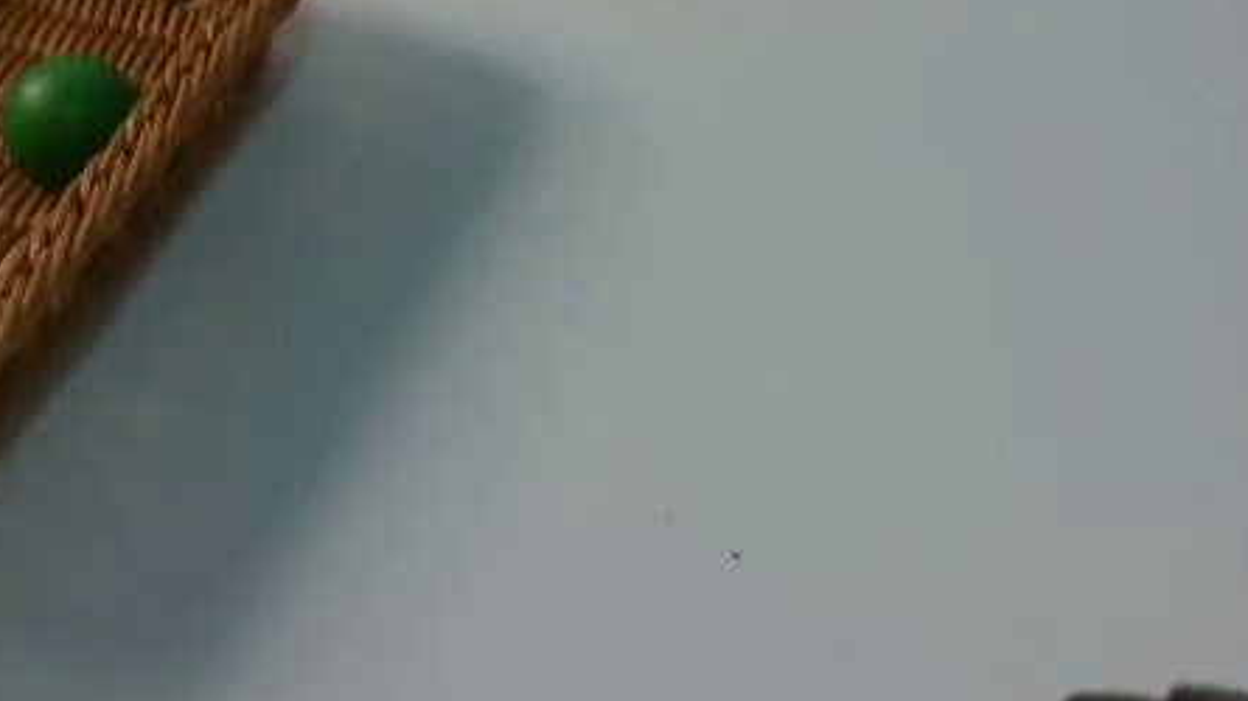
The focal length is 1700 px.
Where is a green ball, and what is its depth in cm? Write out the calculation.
Location: (65, 105)
Endpoints: (11, 160), (109, 63)
Size in pixels = sqrt((109 - 11)^2 + (160 - 63)^2) = 138 px
Actual size: about 4.2 cm
Depth = focal length * actual size / size in pixels = 1700 * 4.2 / 138 = 51.7 cm
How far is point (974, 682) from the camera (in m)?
0.439
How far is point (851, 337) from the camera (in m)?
0.517
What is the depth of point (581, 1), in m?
0.625
